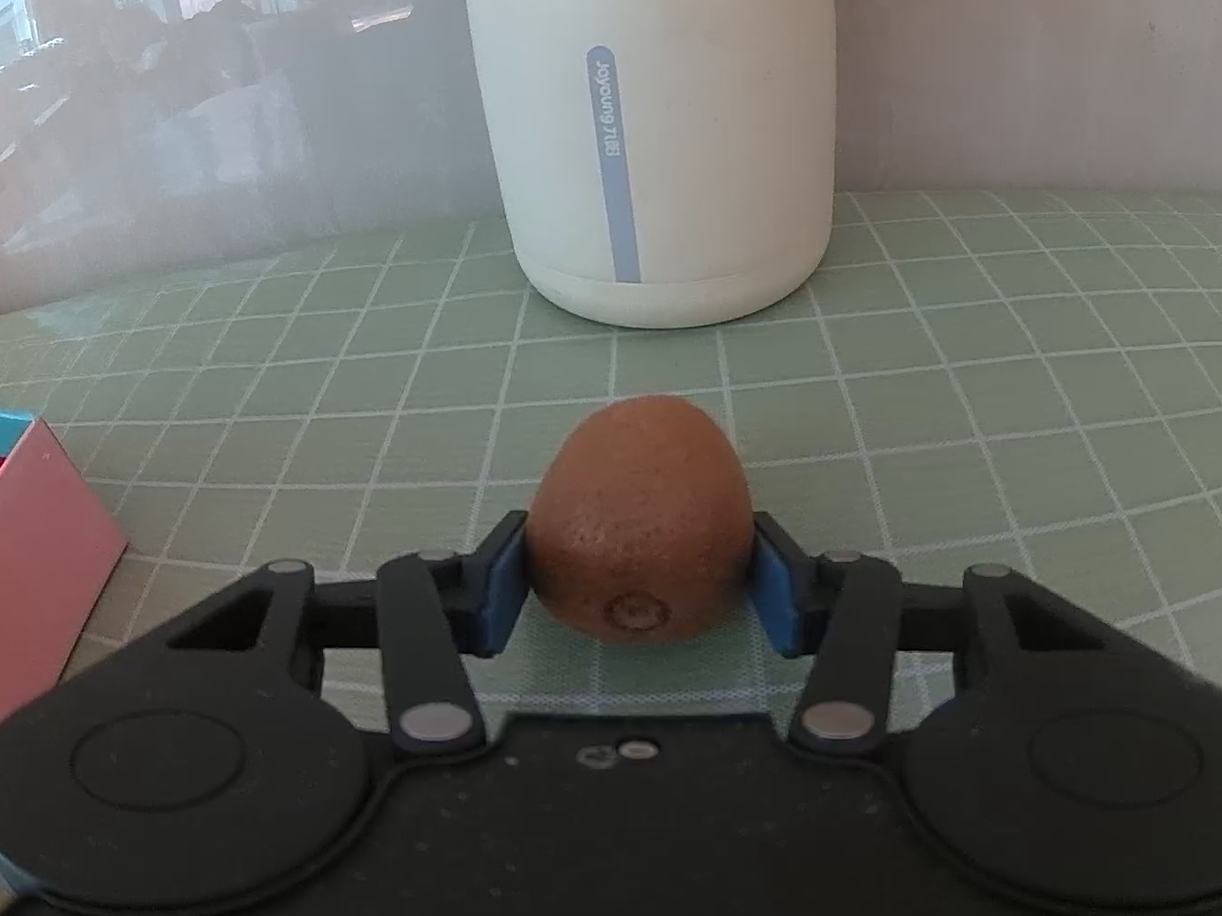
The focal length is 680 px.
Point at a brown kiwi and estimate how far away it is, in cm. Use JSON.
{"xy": [643, 518], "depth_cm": 11.0}
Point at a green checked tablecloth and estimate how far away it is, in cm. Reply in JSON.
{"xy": [1022, 431], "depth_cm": 18.1}
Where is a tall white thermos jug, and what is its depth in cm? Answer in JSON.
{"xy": [656, 47], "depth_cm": 17.5}
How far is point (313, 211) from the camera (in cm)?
34.6
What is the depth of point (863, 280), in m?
0.248
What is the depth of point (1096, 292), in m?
0.226
